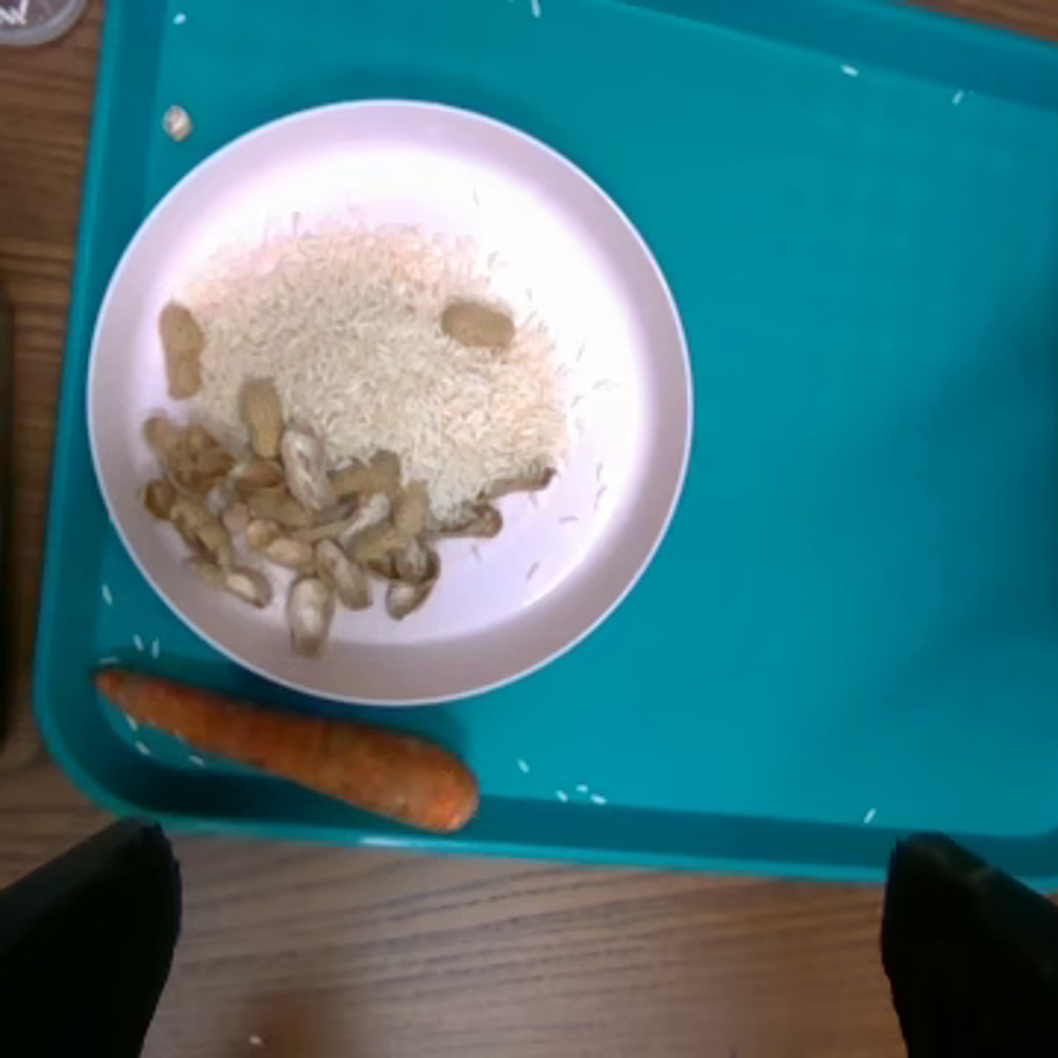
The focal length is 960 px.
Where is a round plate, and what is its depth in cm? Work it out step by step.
Pixel: (377, 163)
Endpoints: (389, 101), (389, 703)
Size in the image = 703 - 101 = 602 px
True size: about 18.7 cm
Distance = focal length * true size / size in the image = 960 * 18.7 / 602 = 29.8 cm
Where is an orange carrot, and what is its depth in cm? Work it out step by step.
Pixel: (365, 765)
Endpoints: (103, 670), (473, 803)
Size in the image = sqrt((473 - 103)^2 + (803 - 670)^2) = 393 px
True size: about 12.5 cm
Distance = focal length * true size / size in the image = 960 * 12.5 / 393 = 30.5 cm
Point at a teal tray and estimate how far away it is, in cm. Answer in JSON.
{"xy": [953, 210], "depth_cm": 34.1}
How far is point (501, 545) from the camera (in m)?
0.322
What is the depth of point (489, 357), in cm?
30.8
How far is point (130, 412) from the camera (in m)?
0.291
